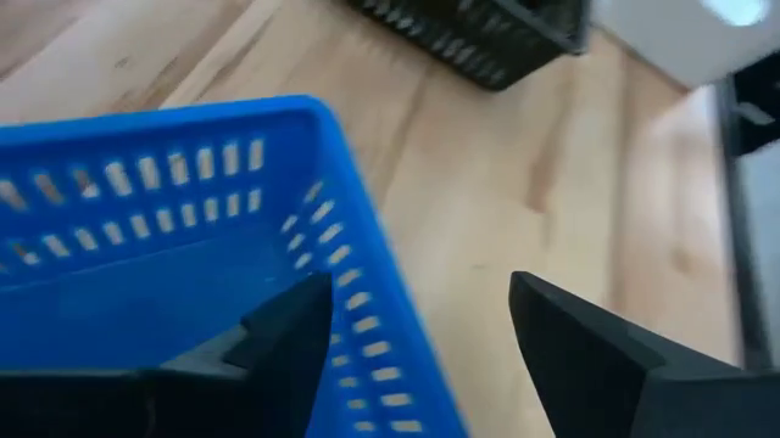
Input: Sideways adjustment for the blue basket @ (177, 208) (cm)? Use a full sentence.
Output: Compared with the fingertips, the blue basket @ (177, 208) sits off to the side by 8 cm to the left.
Input: Estimate the gripper-frame move that brings the fingertips to the black bin @ (496, 38). Report lengths in cm. Use a full sentence.
Output: Expressed in the hand's own frame, the displacement to the black bin @ (496, 38) is 4 cm to the right, 7 cm up and 11 cm forward.
Input: Project the fingertip-to-blue basket @ (177, 208) vector onto the approach axis: how long is it (cm)? Use a full sentence.
Output: In the gripper's forward direction, the gap from the tips to the blue basket @ (177, 208) measures 2 cm.
